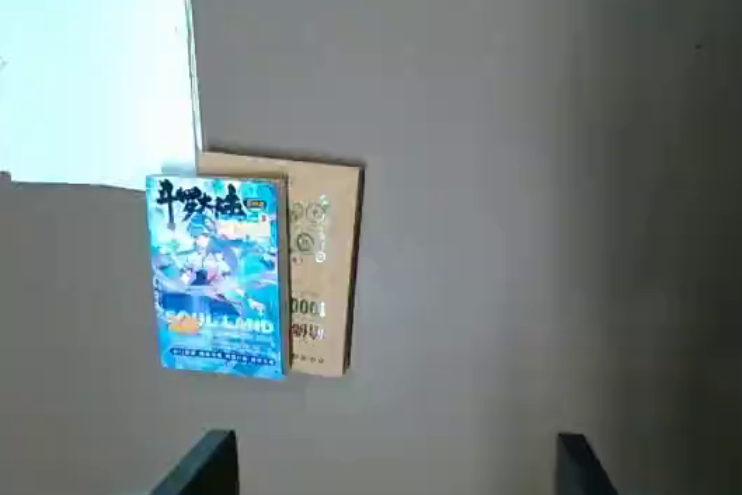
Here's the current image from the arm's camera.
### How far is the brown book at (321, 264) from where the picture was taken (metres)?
0.58

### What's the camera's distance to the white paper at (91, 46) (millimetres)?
552

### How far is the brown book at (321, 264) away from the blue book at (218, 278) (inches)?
4

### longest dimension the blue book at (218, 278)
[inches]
8

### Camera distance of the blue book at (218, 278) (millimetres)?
565

